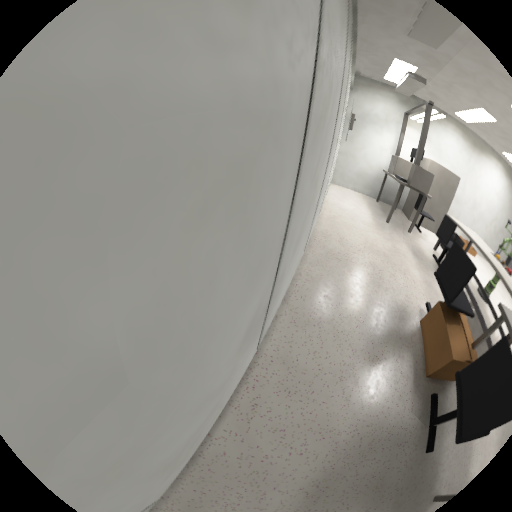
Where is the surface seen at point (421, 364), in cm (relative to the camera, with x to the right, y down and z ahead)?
(132.2, 86.6, 90.1)

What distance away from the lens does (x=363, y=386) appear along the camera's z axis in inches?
33.45

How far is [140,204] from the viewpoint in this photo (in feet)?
0.29

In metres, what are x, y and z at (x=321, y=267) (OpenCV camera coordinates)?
(0.633, 0.111, 1.741)

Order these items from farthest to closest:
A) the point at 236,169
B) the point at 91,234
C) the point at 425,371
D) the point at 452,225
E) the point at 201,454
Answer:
1. the point at 452,225
2. the point at 425,371
3. the point at 201,454
4. the point at 236,169
5. the point at 91,234

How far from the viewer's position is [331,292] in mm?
1492

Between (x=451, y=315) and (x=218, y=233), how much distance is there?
6.222 feet

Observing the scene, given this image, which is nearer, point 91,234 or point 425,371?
point 91,234

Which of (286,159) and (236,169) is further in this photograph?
(286,159)

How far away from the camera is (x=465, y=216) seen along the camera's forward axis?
2917 mm

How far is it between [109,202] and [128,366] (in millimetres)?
125

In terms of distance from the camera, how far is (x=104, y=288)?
0.08 metres

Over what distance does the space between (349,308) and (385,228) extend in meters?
2.27

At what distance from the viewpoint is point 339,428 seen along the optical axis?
65.2 centimetres

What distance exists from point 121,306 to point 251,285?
29.3 centimetres

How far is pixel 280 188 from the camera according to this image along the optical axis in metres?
0.33

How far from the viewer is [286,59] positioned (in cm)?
14.9

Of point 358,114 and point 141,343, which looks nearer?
point 141,343

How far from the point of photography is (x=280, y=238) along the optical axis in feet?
1.60

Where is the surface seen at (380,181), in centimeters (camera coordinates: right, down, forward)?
(330.1, -197.6, 395.5)

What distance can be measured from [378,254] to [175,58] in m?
2.57

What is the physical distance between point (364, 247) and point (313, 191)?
167.8cm

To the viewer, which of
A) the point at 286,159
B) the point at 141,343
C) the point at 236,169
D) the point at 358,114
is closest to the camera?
the point at 141,343
